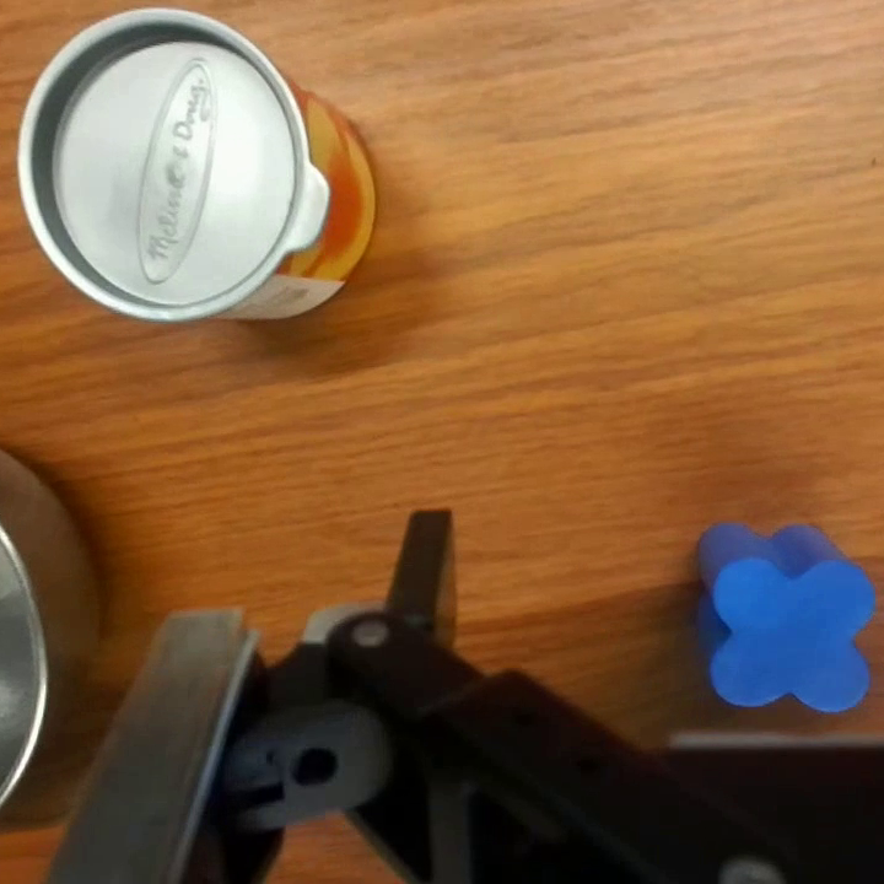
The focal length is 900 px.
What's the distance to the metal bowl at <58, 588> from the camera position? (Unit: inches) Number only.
9.0
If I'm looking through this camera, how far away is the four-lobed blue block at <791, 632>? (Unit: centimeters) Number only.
21.2
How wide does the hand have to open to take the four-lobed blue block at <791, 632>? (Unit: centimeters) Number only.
4.0
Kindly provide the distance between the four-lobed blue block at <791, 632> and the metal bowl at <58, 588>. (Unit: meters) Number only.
0.182
